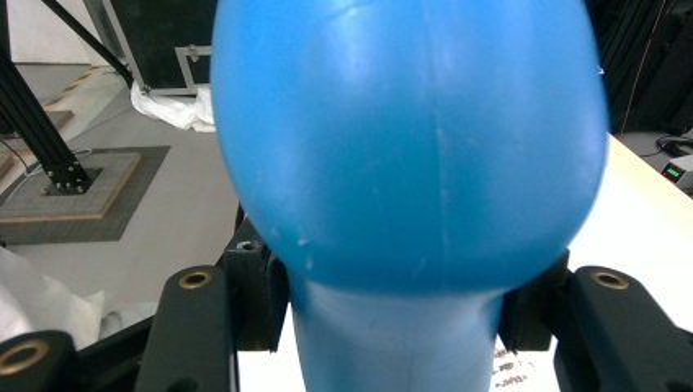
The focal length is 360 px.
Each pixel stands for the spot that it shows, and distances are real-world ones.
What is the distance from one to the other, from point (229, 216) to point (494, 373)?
120.2 centimetres

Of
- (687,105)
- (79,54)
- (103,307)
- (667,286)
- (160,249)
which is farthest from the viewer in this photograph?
(79,54)

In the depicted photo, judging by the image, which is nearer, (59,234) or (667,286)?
(667,286)

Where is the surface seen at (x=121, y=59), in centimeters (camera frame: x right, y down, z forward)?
(-127.3, -78.4, 200.6)

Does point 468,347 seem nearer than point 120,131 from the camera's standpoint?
Yes

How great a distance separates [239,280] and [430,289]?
42mm

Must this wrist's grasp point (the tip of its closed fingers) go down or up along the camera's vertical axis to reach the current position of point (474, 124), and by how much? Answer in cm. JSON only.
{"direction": "up", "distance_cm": 1.7}

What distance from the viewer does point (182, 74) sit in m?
1.806

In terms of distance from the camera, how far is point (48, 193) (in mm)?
1416

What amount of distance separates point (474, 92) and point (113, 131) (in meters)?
2.151

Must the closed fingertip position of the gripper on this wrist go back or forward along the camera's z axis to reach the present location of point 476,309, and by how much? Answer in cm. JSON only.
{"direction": "back", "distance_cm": 5.1}

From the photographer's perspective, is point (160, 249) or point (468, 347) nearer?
point (468, 347)

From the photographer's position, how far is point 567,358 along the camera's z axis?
68 millimetres

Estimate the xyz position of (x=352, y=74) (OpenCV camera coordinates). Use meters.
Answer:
(0.001, -0.015, 0.044)

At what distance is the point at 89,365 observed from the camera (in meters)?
0.060

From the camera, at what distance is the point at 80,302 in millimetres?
422

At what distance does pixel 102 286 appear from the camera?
1123mm

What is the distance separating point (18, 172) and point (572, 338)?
6.789ft

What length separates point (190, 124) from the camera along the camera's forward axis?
5.976 feet

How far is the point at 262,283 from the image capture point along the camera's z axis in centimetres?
7.4

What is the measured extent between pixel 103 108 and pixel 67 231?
3.259 ft

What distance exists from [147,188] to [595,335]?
1655 millimetres

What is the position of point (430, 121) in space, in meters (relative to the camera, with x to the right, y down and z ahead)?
(0.011, -0.009, 0.044)

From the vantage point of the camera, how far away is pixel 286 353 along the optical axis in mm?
311

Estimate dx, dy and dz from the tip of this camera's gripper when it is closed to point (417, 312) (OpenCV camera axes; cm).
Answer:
(0.3, 1.1, -5.4)

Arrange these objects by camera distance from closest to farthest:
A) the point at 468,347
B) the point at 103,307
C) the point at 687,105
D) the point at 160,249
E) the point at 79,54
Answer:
the point at 468,347 → the point at 103,307 → the point at 160,249 → the point at 687,105 → the point at 79,54

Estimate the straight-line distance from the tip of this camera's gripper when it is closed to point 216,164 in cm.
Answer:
160.3
